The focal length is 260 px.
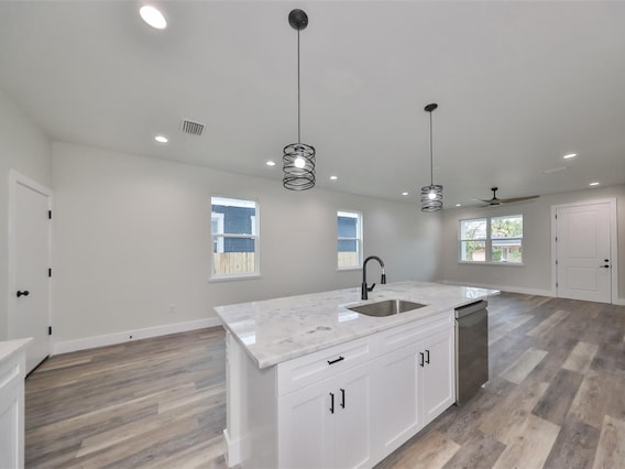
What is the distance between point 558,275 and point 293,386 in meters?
7.78

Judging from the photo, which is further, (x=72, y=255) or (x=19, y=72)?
(x=72, y=255)

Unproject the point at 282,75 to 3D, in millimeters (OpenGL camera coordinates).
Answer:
(-226, 1246, -2042)

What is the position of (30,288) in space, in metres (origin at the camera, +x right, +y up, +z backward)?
(-3.01, -0.58, -2.95)

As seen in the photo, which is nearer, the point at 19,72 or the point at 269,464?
the point at 269,464

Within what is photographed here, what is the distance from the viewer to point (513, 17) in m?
1.45

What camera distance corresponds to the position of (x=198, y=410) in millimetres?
2244

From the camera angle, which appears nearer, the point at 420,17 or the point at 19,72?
the point at 420,17

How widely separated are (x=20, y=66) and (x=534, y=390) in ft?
16.6

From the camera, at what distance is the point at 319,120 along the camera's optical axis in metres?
2.73

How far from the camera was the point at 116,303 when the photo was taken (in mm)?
3748

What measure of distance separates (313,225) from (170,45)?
4.09 meters

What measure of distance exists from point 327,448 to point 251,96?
2.61 m

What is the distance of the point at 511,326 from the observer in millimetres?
4029

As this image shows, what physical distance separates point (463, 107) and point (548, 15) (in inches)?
38.7

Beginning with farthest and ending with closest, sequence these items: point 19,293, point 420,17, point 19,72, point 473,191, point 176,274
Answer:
point 473,191 → point 176,274 → point 19,293 → point 19,72 → point 420,17

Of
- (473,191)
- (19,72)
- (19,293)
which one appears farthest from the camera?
(473,191)

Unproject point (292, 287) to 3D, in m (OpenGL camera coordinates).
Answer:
(-0.38, -1.08, -5.28)

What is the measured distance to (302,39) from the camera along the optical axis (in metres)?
1.68

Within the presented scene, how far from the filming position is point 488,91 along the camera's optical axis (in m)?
2.15

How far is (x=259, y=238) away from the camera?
16.1 feet

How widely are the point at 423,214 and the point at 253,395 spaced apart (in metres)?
7.66

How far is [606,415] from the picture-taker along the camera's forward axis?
6.41ft
